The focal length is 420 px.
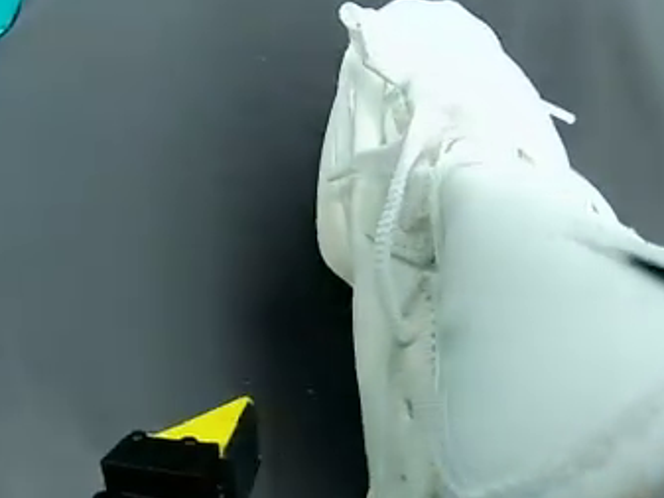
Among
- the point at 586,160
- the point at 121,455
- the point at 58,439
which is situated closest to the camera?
the point at 121,455

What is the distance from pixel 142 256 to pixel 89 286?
0.03 m

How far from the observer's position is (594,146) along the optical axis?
0.20 metres

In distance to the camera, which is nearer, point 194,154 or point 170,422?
point 170,422

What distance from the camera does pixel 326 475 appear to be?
0.16 metres

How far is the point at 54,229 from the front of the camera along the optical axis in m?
0.18

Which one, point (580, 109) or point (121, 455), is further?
point (580, 109)

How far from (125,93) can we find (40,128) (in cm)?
5.7

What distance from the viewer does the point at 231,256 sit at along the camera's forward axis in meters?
0.18

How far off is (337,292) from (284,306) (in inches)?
0.92

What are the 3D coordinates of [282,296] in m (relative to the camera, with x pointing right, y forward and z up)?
(-0.021, 0.177, -0.020)

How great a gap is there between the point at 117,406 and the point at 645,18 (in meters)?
0.44

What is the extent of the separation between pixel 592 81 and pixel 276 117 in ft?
0.63

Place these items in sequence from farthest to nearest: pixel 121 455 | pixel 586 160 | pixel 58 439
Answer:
pixel 586 160
pixel 58 439
pixel 121 455

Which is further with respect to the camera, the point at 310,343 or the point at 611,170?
the point at 611,170

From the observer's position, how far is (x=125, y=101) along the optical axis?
191 mm

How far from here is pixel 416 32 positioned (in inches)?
4.87

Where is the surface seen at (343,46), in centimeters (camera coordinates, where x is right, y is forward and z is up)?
(0.6, 20.0, 10.6)

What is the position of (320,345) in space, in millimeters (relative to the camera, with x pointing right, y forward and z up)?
(-5, 173, -41)

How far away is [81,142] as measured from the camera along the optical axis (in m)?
0.19

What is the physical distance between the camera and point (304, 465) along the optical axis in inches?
6.44

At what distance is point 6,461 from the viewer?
0.501 ft

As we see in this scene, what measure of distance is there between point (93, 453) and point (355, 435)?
12.6cm
